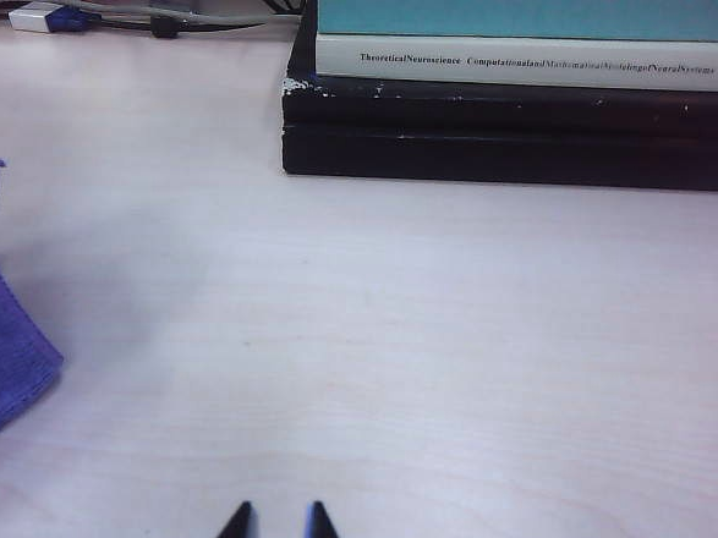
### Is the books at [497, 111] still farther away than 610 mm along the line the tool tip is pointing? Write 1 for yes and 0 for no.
0

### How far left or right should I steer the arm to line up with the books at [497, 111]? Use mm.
right: 99 mm

